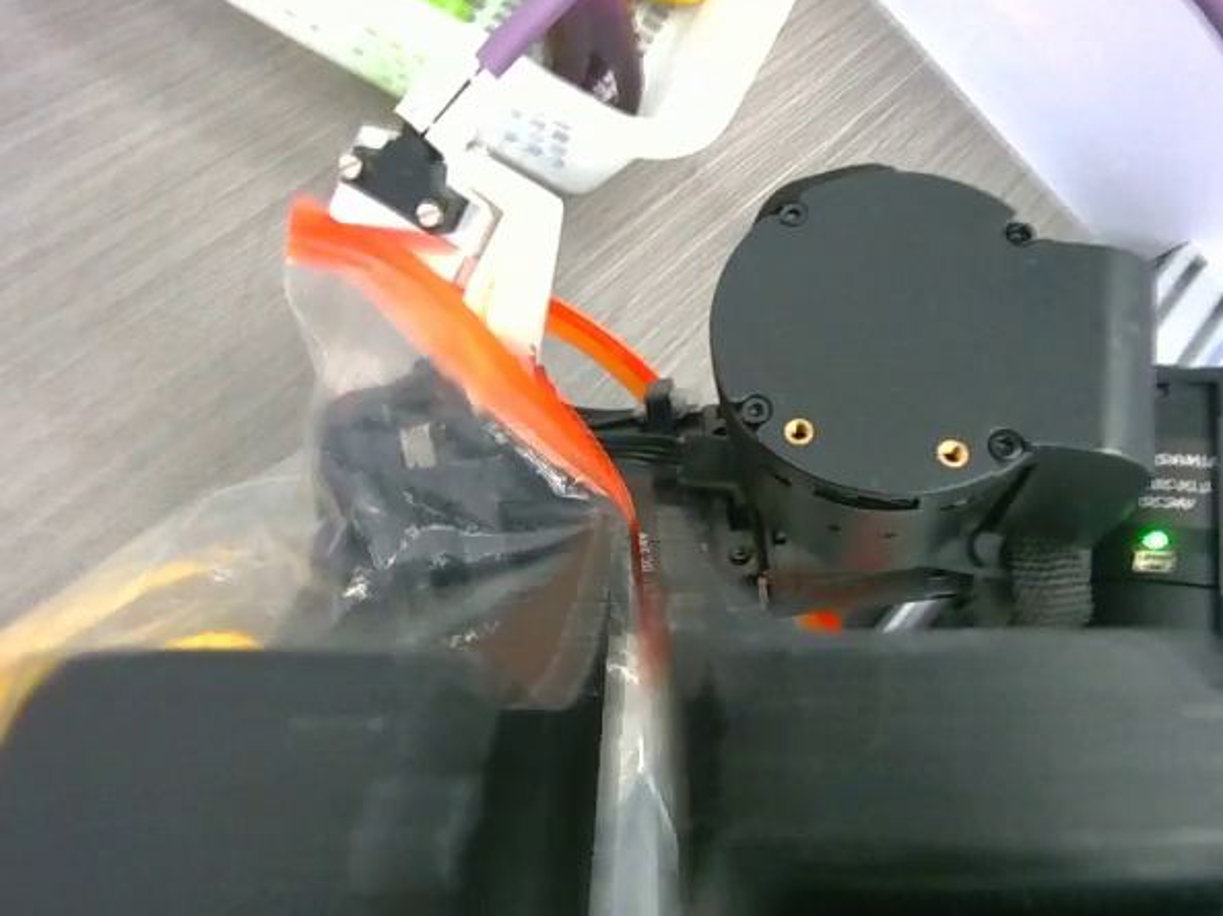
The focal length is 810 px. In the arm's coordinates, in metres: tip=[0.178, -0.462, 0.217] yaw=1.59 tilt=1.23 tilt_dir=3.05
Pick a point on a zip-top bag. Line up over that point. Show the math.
Zip-top bag: at (444, 525)
Going straight down, the gripper lands at: (503, 626)
Offset right in the picture ~ -0.035 m
Offset up in the picture ~ 0.004 m
Picture right, in the arm's axes = (cos(yaw), sin(yaw)) = (cos(1.59), sin(1.59)) = (-0.019, 1.000)
Picture up, in the arm's axes = (-sin(yaw), cos(yaw)) = (-1.000, -0.019)
Move = offset right * picture right + offset up * picture up = -0.035 * (-0.019, 1.000) + 0.004 * (-1.000, -0.019) = (-0.003, -0.035) m
Target = tip + move = (0.178, -0.462) + (-0.003, -0.035) = (0.175, -0.497) m
Length of the move = sqrt((-0.003)**2 + (-0.035)**2) = 0.035 m
Lined up already (within 0.02 m)? 0.035 >= 0.02, so no
